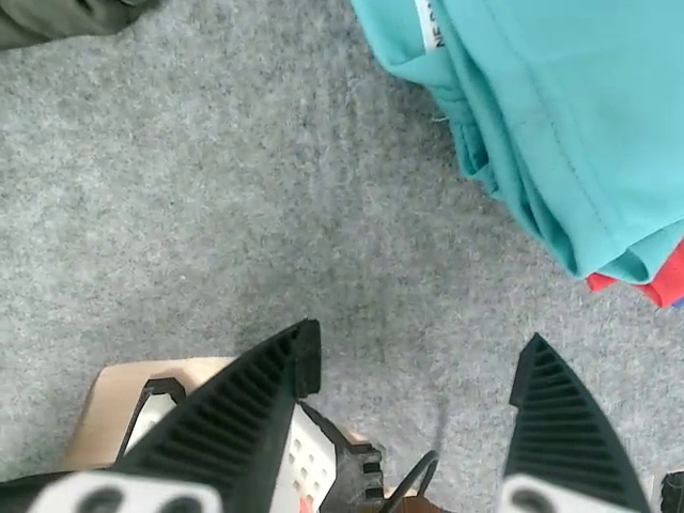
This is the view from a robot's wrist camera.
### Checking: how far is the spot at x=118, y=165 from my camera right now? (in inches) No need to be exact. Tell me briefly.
The spot at x=118, y=165 lies at roughly 8 inches from the camera.

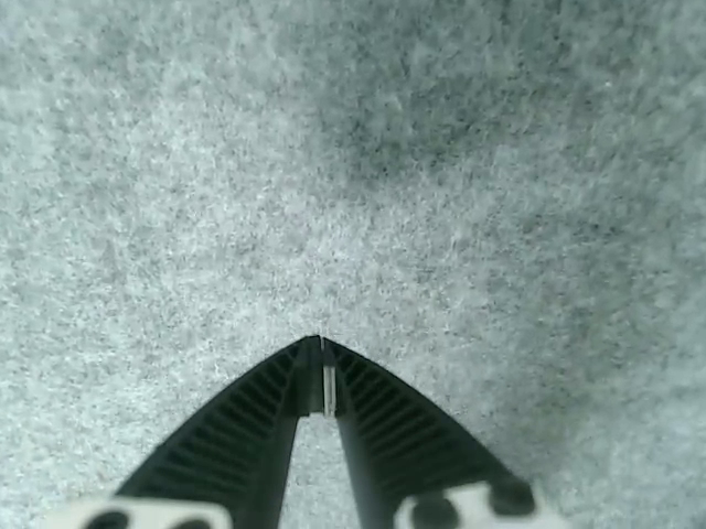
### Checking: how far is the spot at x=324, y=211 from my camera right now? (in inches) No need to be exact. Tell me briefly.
The spot at x=324, y=211 lies at roughly 6 inches from the camera.

